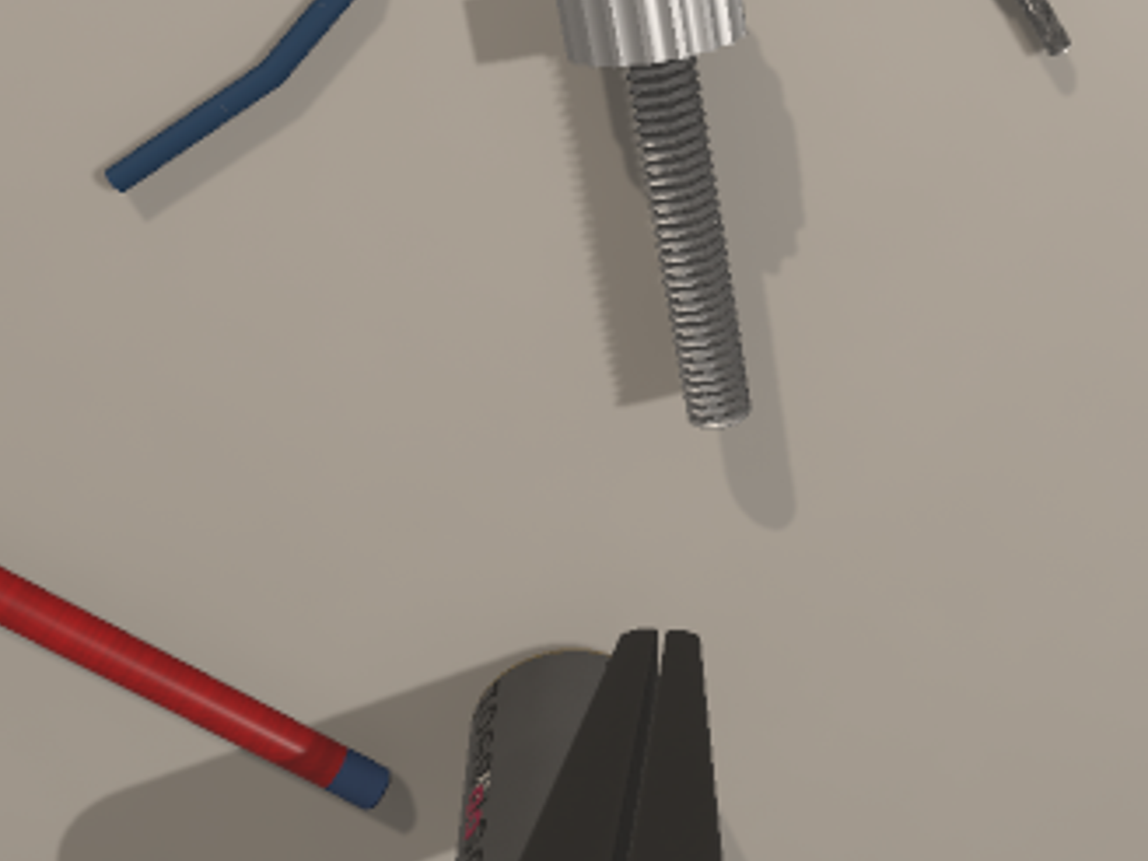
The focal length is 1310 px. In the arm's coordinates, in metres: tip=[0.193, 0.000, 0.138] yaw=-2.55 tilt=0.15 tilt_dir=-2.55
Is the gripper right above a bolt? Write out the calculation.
Bolt: at (677, 152)
Going straight down, the gripper lands at: (611, 134)
Gap right in the image ~ 0.012 m
Gap up in the image ~ 0.002 m
Image right, in the arm's axes = (cos(yaw), sin(yaw)) = (cos(-2.55), sin(-2.55)) = (-0.830, -0.558)
Image up, in the arm's axes = (-sin(yaw), cos(yaw)) = (0.558, -0.830)
Move = gap right * image right + gap up * image up = 0.012 * (-0.830, -0.558) + 0.002 * (0.558, -0.830) = (-0.009, -0.008) m
New position = tip + move = (0.193, 0.000) + (-0.009, -0.008) = (0.184, -0.008) m
Distance to move = sqrt((-0.009)**2 + (-0.008)**2) = 0.012 m
Lined up (within 0.02 m)? 0.012 < 0.02, so yes
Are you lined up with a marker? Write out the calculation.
Marker: at (134, 663)
Going straight down, the gripper lands at: (611, 134)
Gap right in the image ~ -0.120 m
Gap up in the image ~ -0.129 m
Image right, in the arm's axes = (cos(yaw), sin(yaw)) = (cos(-2.55), sin(-2.55)) = (-0.830, -0.558)
Image up, in the arm's axes = (-sin(yaw), cos(yaw)) = (0.558, -0.830)
Move = gap right * image right + gap up * image up = -0.120 * (-0.830, -0.558) + (-0.129) * (0.558, -0.830) = (0.028, 0.174) m
New position = tip + move = (0.193, 0.000) + (0.028, 0.174) = (0.221, 0.174) m
Distance to move = sqrt(0.028**2 + 0.174**2) = 0.176 m
Lined up (within 0.02 m)? 0.176 >= 0.02, so no
